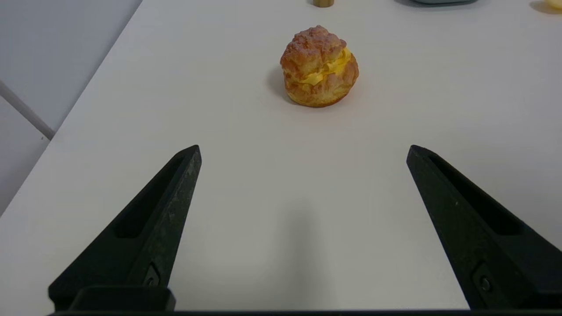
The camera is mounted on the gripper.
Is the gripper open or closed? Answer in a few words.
It is open

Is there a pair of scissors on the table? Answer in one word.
No

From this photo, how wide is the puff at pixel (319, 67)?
75 mm

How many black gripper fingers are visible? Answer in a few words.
Two fingers

